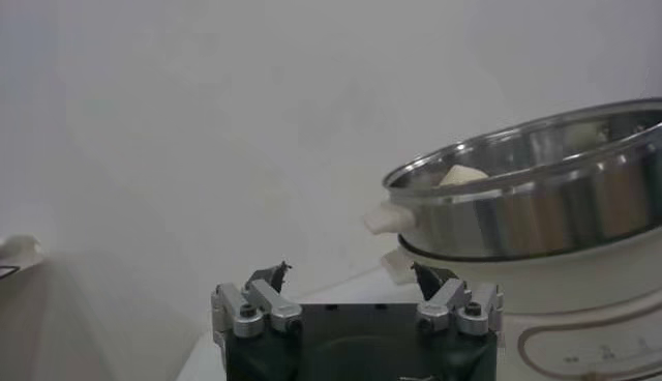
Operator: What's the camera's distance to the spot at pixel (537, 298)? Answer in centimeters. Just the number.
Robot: 27.1
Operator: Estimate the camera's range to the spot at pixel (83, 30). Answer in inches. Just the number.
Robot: 21.9
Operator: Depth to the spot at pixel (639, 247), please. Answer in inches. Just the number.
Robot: 9.7
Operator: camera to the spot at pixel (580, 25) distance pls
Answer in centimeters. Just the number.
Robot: 66.1
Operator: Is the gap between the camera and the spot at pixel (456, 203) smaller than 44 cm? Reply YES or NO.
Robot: YES
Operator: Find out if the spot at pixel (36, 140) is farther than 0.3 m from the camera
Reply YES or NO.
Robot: YES
